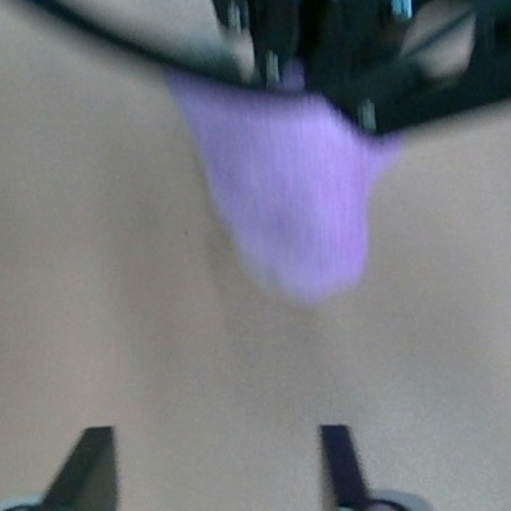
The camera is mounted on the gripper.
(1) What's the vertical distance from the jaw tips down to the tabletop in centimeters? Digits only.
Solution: 27.0
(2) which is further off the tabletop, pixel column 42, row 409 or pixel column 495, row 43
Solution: pixel column 495, row 43
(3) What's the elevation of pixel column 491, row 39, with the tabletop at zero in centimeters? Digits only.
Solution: 28.4
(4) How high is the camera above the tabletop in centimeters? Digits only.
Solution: 44.1
